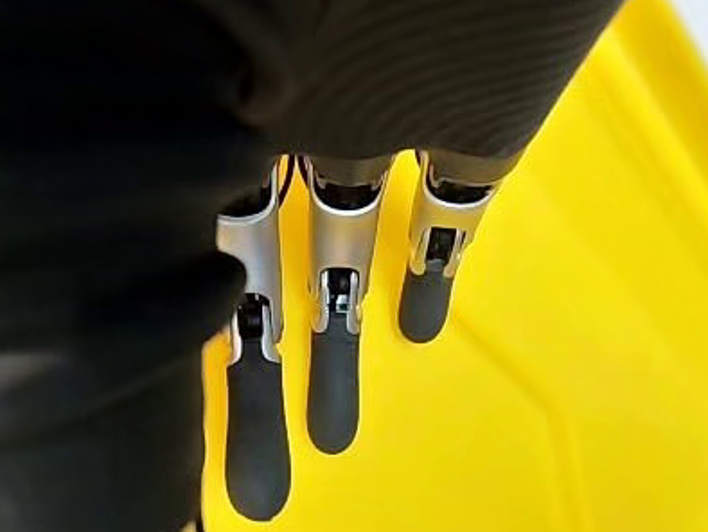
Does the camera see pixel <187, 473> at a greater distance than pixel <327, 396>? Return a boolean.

false

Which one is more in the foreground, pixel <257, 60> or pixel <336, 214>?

pixel <257, 60>

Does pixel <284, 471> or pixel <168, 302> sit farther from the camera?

pixel <284, 471>

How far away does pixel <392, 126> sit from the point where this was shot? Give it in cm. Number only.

8.7

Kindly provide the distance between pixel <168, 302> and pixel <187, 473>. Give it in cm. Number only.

2.4

